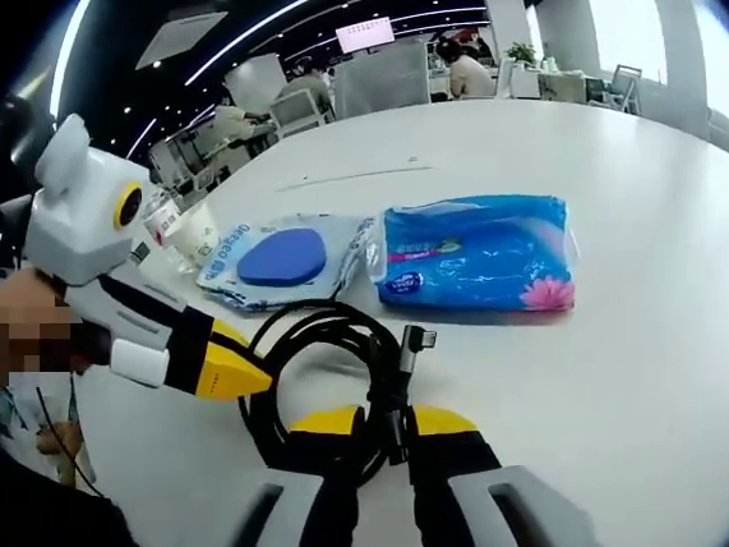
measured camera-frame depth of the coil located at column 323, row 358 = 18cm
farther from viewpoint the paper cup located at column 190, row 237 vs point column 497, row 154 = point column 497, row 154
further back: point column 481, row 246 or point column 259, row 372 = point column 481, row 246
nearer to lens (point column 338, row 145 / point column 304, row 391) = point column 304, row 391
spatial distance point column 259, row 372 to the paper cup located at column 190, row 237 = 24cm
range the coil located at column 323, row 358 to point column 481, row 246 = 13cm
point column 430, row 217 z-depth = 18cm
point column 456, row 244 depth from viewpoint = 17cm
